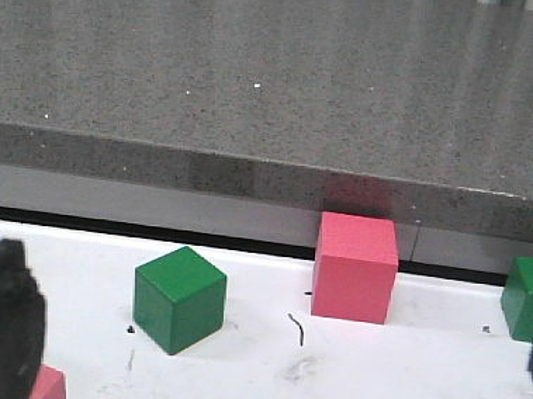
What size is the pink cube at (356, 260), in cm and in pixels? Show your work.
Real span ≈ 8.3 cm
Edge pixels: (349, 319), (362, 216)
Apparent span = √((362 - 349)² + (319 - 216)²) = 104 px
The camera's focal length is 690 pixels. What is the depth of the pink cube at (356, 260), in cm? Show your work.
Distance = focal length × real span / apparent span = 690 × 8.3 / 104 = 55.1 cm
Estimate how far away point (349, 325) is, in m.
0.541
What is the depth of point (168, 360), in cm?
48.6
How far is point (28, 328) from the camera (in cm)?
9.1
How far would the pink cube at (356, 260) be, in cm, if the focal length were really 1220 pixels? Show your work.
Distance = focal length × real span / apparent span = 1220 × 8.3 / 104 = 97.4 cm
